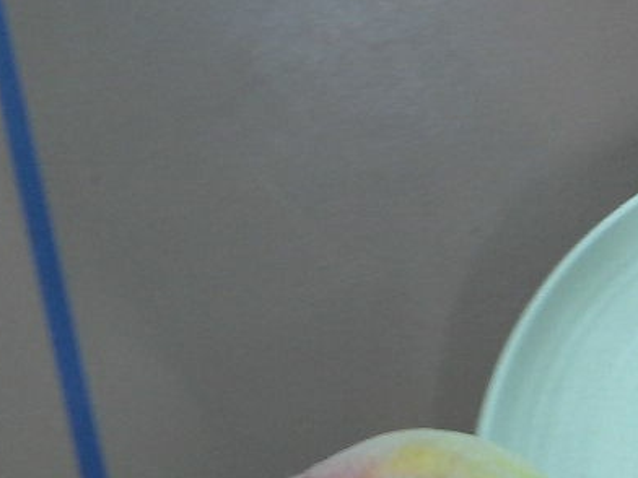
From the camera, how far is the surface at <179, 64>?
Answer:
0.292 m
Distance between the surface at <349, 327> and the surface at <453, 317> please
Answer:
0.037 m
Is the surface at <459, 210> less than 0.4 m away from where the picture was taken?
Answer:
Yes
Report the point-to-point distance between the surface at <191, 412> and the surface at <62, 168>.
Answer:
0.107 m
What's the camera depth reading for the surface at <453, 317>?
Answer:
0.266 m
